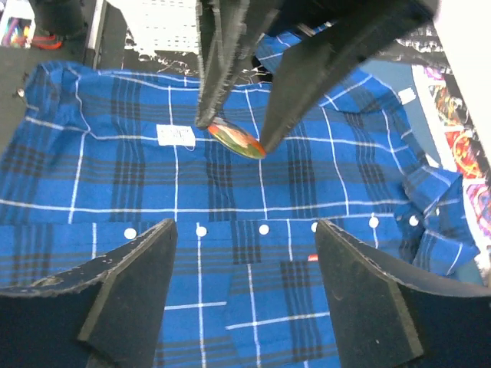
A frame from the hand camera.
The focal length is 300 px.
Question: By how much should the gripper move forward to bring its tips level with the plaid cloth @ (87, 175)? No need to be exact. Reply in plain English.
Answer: The approach-axis offset between the TCP and the plaid cloth @ (87, 175) is 18 cm.

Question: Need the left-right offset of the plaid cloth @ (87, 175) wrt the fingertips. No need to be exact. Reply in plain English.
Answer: Seen from the wrist camera, the plaid cloth @ (87, 175) is offset from the fingertips by 20 cm left.

